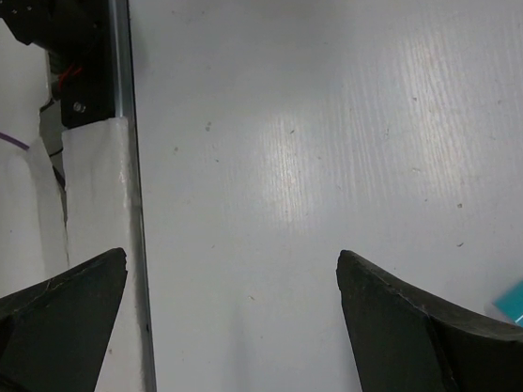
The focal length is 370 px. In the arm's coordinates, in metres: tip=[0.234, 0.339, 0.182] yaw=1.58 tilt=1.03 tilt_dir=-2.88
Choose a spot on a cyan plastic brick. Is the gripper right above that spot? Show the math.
Cyan plastic brick: pixel (522, 304)
Spot straight below the gripper: (318, 254)
Gap right in the picture: about 0.130 m
Gap up in the picture: about -0.029 m
Picture right, in the arm's axes = (cos(yaw), sin(yaw)) = (cos(1.58), sin(1.58)) = (-0.009, 1.000)
Picture up, in the arm's axes = (-sin(yaw), cos(yaw)) = (-1.000, -0.009)
Move = gap right * picture right + gap up * picture up = 0.130 * (-0.009, 1.000) + (-0.029) * (-1.000, -0.009) = (0.028, 0.130) m
Target = tip + move = (0.234, 0.339) + (0.028, 0.130) = (0.262, 0.469) m
Length of the move = sqrt(0.028^2 + 0.130^2) = 0.133 m
Lined up (within 0.02 m)? 0.133 >= 0.02, so no
